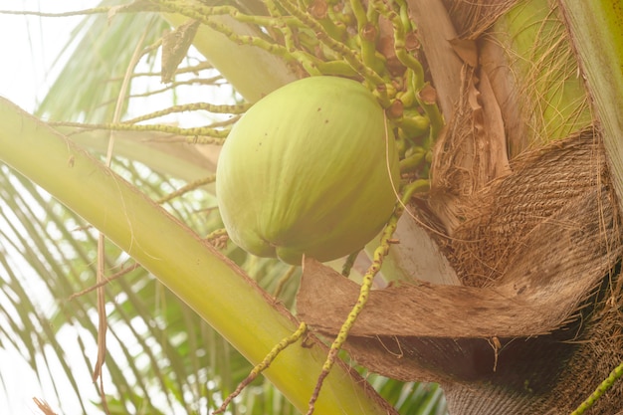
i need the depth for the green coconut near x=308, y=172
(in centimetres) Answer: I'd say 127.9 centimetres.
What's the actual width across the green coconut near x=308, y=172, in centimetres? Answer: 19.2 centimetres or so.
